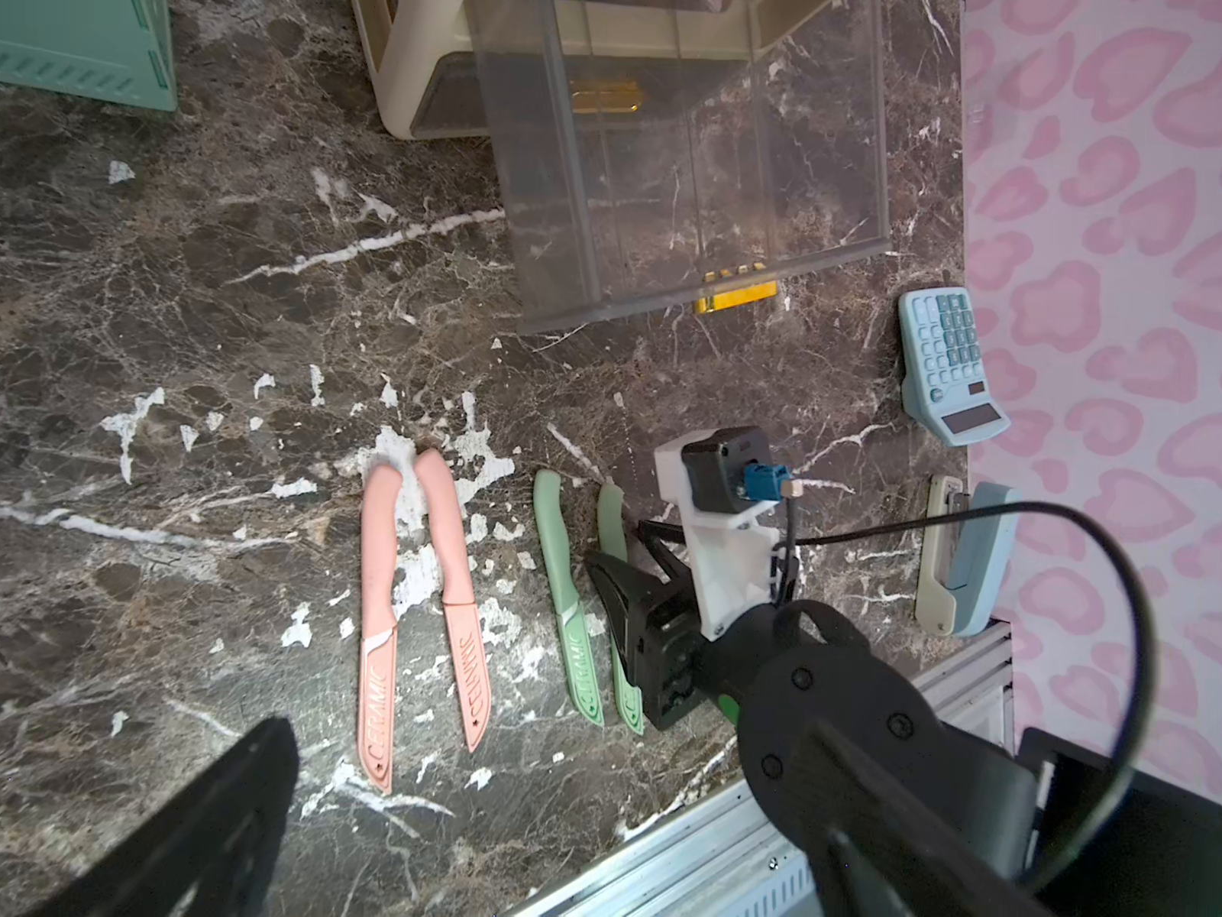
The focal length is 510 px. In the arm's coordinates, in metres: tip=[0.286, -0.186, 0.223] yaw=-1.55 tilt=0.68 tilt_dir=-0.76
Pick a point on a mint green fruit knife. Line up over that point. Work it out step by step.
Mint green fruit knife: at (545, 485)
Where the gripper would land: (349, 556)
Offset right in the picture ≈ 0.115 m
Offset up in the picture ≈ 0.033 m
Picture right, in the arm's axes = (cos(yaw), sin(yaw)) = (cos(-1.55), sin(-1.55)) = (0.021, -1.000)
Picture up, in the arm's axes = (-sin(yaw), cos(yaw)) = (1.000, 0.021)
Move = offset right × picture right + offset up × picture up = 0.115 × (0.021, -1.000) + 0.033 × (1.000, 0.021) = (0.035, -0.114) m
Target = tip + move = (0.286, -0.186) + (0.035, -0.114) = (0.321, -0.300) m
Length of the move = √(0.035² + (-0.114)²) = 0.119 m
Lined up before the move (within 0.02 m)? 0.119 ≥ 0.02, so no
